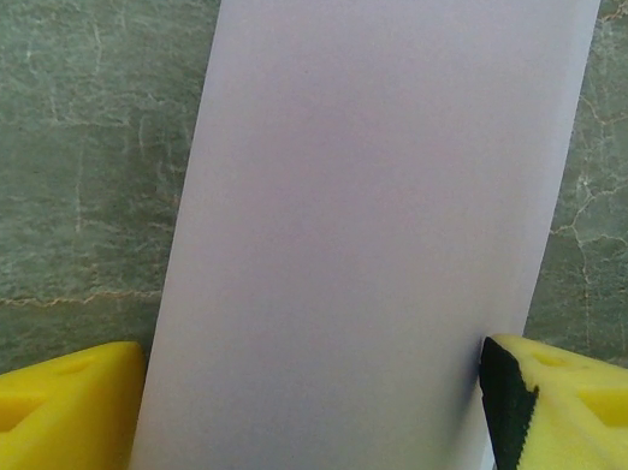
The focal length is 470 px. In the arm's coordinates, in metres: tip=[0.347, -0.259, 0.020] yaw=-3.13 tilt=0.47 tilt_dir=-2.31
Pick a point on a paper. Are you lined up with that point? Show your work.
Paper: pixel (379, 174)
Spot straight below the gripper: (319, 362)
Error right in the image ≈ 0.012 m
Error up in the image ≈ 0.037 m
Image right, in the arm's axes = (cos(yaw), sin(yaw)) = (cos(-3.13), sin(-3.13)) = (-1.000, -0.012)
Image up, in the arm's axes = (-sin(yaw), cos(yaw)) = (0.012, -1.000)
Move = error right * image right + error up * image up = 0.012 * (-1.000, -0.012) + 0.037 * (0.012, -1.000) = (-0.012, -0.037) m
New position = tip + move = (0.347, -0.259) + (-0.012, -0.037) = (0.335, -0.296) m
Distance to move = sqrt((-0.012)^2 + (-0.037)^2) = 0.039 m
Lined up (within 0.02 m)? 0.039 >= 0.02, so no
